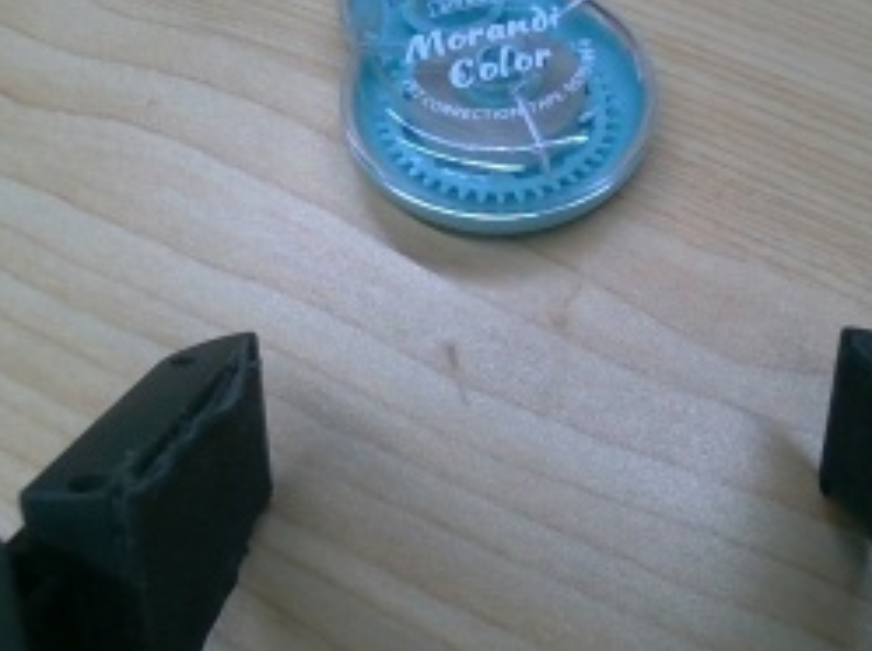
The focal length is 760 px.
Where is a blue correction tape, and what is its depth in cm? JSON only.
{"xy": [499, 82], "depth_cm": 11.9}
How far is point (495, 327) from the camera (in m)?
0.116
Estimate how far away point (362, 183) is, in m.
0.130
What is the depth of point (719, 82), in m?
0.141
